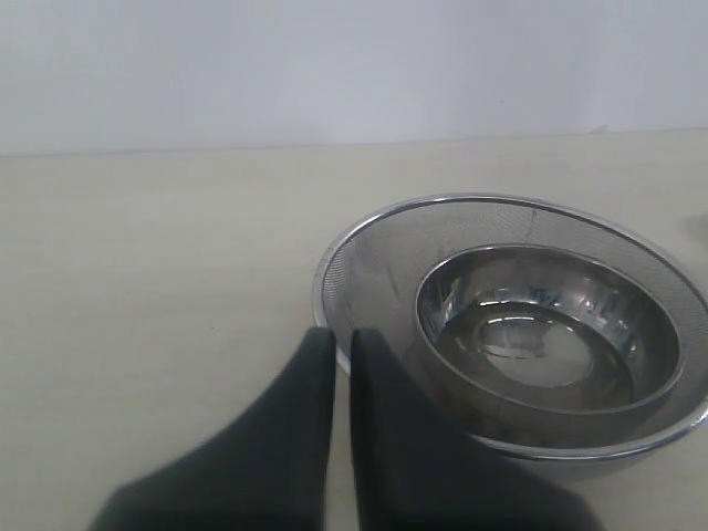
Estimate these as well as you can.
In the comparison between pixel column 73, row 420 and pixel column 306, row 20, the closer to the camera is pixel column 73, row 420.
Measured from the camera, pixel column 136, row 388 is 354 mm away.
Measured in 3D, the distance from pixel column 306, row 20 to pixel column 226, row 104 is 139 mm.
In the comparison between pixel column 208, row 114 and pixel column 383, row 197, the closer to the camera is pixel column 383, row 197.
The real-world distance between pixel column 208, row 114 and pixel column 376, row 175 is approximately 221 mm.
